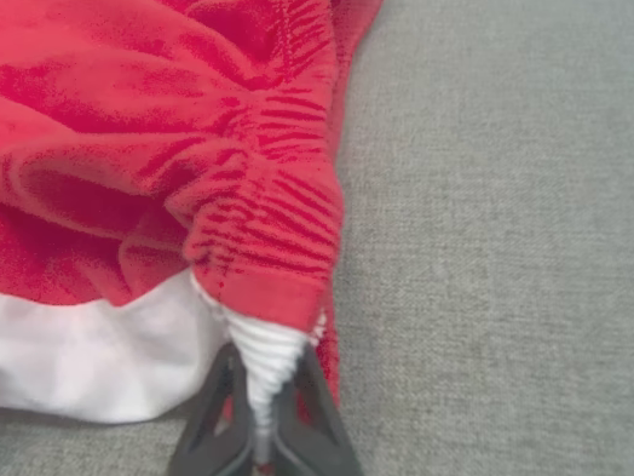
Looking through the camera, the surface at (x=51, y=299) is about 122mm away.
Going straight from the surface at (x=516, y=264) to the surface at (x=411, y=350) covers 32mm.
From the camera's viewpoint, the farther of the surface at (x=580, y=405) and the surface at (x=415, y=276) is the surface at (x=415, y=276).
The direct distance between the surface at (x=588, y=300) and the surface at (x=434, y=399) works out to 39mm.
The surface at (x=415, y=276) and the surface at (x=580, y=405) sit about 42mm from each other.
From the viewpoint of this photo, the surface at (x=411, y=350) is 124mm away.
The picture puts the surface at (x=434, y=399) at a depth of 117mm.
